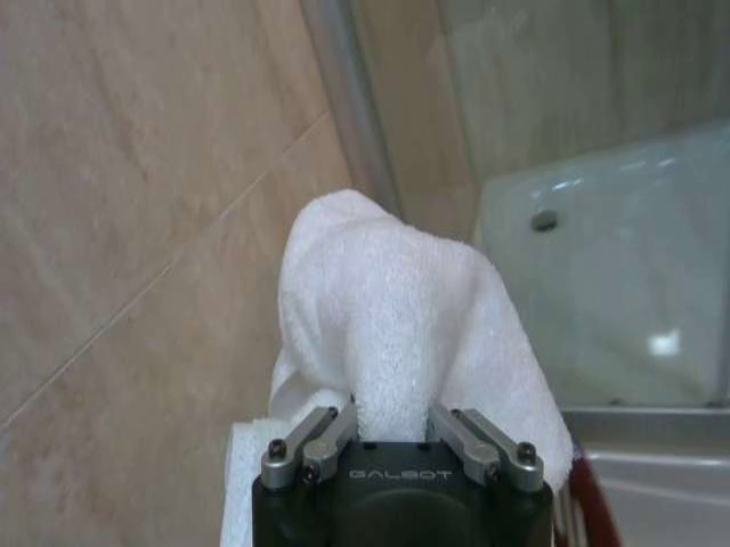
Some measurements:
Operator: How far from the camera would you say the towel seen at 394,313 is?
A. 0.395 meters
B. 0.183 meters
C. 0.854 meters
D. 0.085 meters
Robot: B. 0.183 meters
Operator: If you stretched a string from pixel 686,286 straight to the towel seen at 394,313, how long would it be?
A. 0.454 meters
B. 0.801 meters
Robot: A. 0.454 meters
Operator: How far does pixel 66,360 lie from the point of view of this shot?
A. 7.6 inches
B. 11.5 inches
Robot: A. 7.6 inches
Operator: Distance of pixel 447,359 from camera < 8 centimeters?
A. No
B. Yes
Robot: A. No
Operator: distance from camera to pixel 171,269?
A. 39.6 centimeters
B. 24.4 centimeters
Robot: B. 24.4 centimeters
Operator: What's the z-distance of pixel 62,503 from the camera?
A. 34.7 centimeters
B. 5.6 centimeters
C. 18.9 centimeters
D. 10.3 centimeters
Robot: C. 18.9 centimeters
